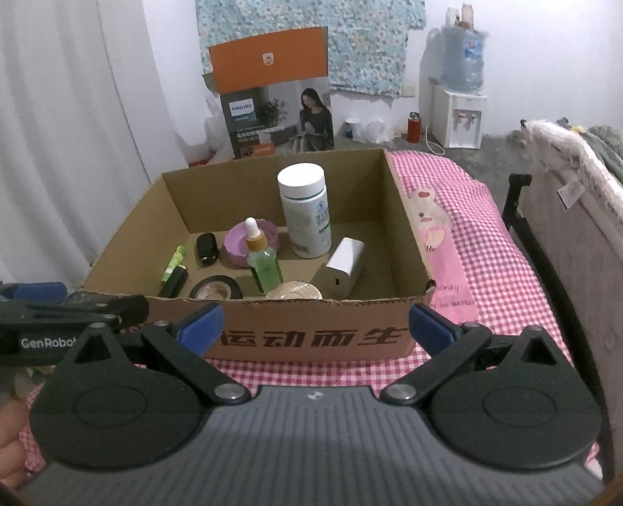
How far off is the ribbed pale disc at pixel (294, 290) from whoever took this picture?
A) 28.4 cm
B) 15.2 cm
A) 28.4 cm
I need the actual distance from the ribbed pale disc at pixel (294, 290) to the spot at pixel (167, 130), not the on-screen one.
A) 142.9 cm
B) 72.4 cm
A) 142.9 cm
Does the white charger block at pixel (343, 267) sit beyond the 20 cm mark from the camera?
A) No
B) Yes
B) Yes
